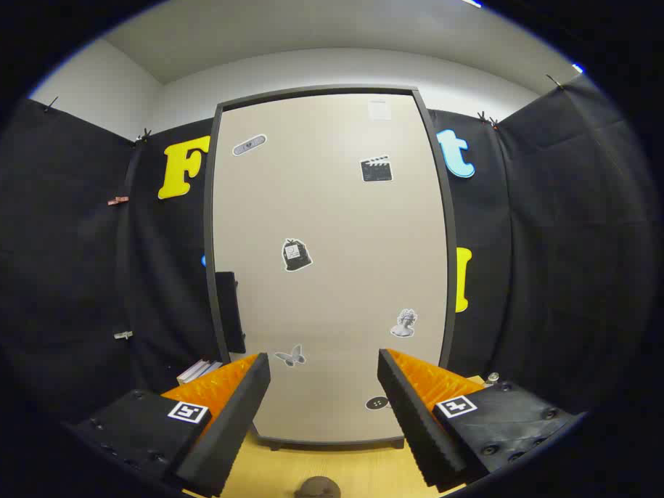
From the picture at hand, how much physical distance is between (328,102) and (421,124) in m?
0.164

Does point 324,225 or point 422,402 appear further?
point 324,225

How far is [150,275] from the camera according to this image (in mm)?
759

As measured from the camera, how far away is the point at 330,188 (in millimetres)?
336

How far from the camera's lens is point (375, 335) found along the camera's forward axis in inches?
13.02

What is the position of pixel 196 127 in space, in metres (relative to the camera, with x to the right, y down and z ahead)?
(-0.621, -0.656, 0.834)

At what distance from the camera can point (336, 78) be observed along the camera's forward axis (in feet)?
3.059

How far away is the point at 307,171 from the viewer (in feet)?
1.108

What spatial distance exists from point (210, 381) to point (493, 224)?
111.9 cm

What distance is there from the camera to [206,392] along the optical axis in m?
0.080

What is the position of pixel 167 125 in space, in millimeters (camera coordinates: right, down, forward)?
(-854, -755, 859)

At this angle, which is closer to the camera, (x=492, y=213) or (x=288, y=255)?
(x=288, y=255)

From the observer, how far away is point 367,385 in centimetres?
33.5

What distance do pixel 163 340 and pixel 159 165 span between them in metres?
0.893

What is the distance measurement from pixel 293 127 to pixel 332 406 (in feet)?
1.841

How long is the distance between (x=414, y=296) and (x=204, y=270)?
0.754 m

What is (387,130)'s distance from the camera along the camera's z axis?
1.087 ft

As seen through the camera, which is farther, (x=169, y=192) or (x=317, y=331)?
(x=169, y=192)

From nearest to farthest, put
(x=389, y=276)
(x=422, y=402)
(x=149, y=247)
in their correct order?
(x=422, y=402) < (x=389, y=276) < (x=149, y=247)

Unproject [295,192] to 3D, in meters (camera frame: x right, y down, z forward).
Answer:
(-0.053, -0.096, 0.338)

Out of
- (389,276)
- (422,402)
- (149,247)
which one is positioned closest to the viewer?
(422,402)

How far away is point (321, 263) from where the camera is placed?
13.19 inches

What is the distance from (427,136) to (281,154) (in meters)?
0.240
